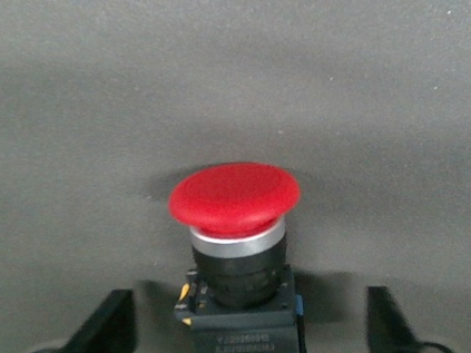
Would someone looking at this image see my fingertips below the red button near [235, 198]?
Yes
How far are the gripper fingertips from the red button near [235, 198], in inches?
Approximately 2.6in
